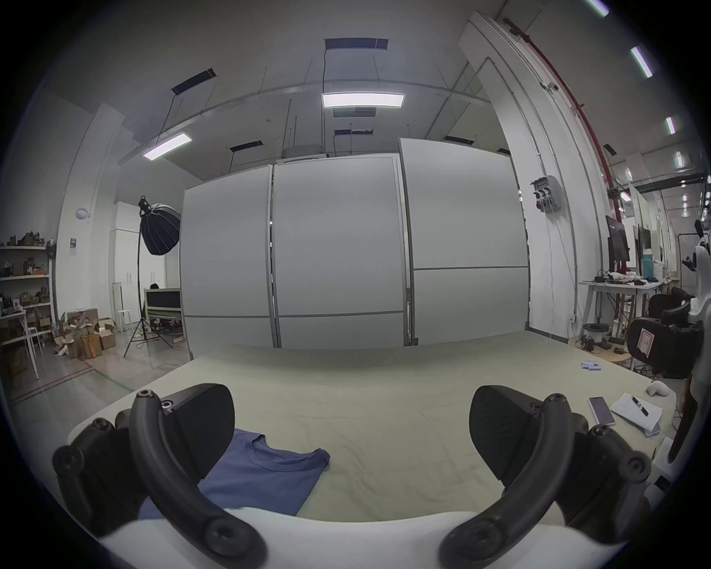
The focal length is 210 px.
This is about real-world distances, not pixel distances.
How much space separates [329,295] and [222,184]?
1.361m

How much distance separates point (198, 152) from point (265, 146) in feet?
8.220

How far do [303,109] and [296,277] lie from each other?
568.0cm

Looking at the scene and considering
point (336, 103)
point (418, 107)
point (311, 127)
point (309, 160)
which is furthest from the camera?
point (311, 127)

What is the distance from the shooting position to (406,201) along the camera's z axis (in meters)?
1.488

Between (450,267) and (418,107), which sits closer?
(450,267)

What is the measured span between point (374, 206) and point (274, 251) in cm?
81.9

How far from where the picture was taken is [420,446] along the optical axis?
15.53 inches

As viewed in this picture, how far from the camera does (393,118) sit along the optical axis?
5.025 metres

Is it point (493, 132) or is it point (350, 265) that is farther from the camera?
point (493, 132)

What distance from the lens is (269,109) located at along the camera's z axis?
161.59 inches

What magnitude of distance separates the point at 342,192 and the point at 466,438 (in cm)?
159.4

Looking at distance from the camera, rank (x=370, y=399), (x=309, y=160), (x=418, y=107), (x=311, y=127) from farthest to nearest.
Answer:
1. (x=311, y=127)
2. (x=418, y=107)
3. (x=309, y=160)
4. (x=370, y=399)

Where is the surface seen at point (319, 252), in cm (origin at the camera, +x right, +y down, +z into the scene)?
(-26.4, -23.9, 150.8)

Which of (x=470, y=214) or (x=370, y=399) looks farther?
(x=470, y=214)

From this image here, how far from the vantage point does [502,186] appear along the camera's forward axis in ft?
4.890

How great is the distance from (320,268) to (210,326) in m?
1.098

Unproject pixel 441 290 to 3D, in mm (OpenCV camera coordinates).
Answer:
(655, 35, 1511)

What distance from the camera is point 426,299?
1.511 meters

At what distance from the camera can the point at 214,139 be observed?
4.698 metres

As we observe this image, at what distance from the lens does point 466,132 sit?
5186 millimetres

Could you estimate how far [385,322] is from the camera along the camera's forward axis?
1.536 metres

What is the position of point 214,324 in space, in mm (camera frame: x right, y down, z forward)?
(-1199, 330, 1516)
